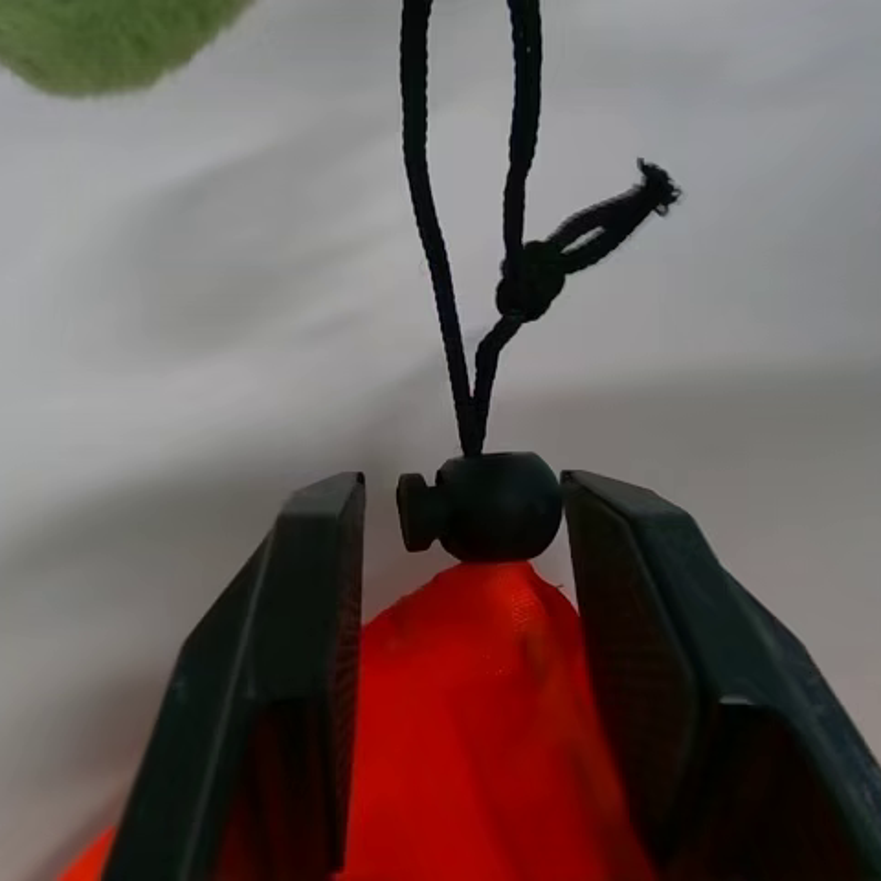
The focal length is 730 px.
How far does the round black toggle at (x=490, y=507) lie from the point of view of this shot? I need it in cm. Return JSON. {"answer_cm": 10}
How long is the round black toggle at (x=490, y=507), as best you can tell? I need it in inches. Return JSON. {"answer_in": 1}
